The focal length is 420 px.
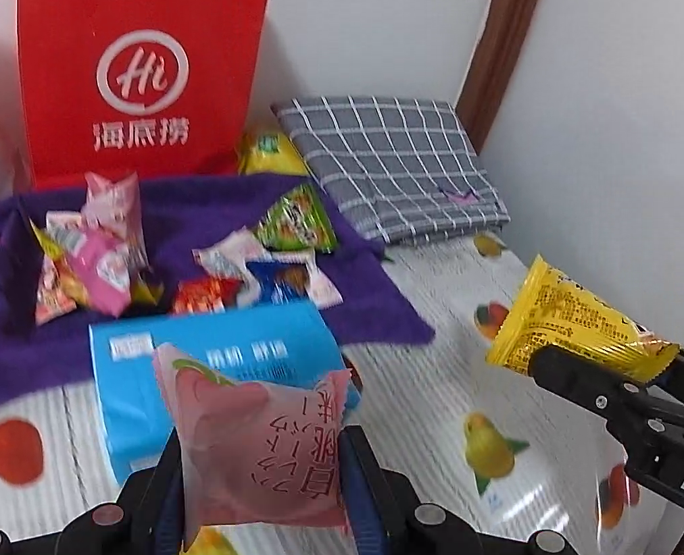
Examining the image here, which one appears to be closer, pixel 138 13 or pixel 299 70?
pixel 138 13

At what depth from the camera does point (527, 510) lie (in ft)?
0.92

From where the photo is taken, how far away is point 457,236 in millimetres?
560

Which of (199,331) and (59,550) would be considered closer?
(59,550)

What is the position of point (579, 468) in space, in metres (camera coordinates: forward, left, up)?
(0.329, -0.243, -0.173)

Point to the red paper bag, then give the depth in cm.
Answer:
(140, 64), 30.5 cm

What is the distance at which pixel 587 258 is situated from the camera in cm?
61.7

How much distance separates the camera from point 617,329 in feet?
0.51

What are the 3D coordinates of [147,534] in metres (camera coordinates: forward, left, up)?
(0.058, 0.034, -0.046)

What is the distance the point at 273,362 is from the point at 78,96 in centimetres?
29.5

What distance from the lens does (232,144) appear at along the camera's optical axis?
1.379ft

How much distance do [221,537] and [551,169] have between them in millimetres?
712

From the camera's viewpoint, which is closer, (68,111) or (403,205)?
(68,111)

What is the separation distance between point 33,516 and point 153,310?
0.575ft

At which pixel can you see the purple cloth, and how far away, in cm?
[363,294], 37.6 cm

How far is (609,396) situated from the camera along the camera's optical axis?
131mm

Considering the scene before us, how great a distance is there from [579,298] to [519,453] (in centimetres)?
21.2

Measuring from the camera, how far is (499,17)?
0.60 meters

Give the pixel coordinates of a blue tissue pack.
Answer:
(207, 361)

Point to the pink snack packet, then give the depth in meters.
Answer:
(261, 456), 0.103 meters

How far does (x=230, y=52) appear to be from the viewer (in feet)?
1.13
